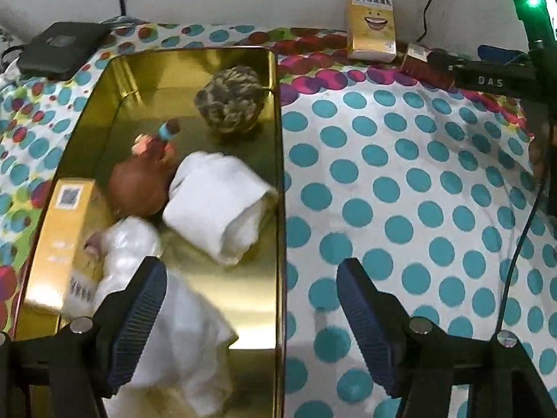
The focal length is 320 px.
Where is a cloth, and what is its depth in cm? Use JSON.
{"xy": [214, 181], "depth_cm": 18.5}
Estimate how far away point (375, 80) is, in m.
0.310
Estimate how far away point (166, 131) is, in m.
0.201
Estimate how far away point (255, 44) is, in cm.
34.8
